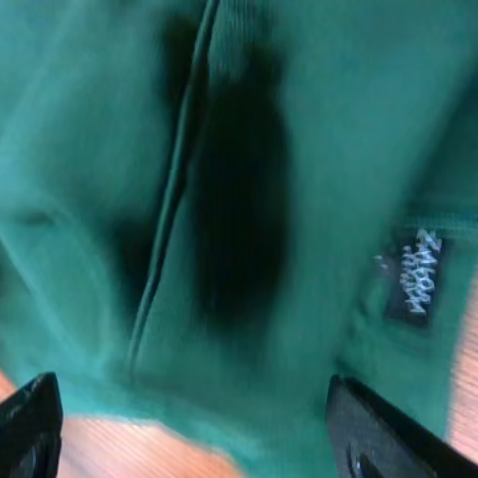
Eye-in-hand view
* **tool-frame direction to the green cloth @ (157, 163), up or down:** Up
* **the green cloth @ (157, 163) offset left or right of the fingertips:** Left by 1.7 cm
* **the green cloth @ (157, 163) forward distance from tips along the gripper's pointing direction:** 7.6 cm
